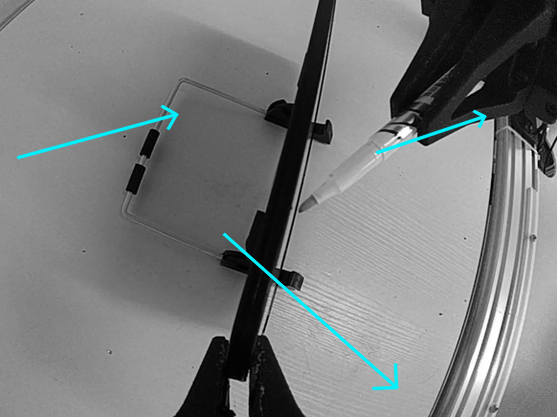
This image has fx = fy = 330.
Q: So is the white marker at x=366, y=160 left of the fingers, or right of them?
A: Right.
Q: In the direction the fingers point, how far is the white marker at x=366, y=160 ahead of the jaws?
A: Roughly 37 mm.
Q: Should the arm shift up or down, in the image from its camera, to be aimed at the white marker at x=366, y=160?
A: Up.
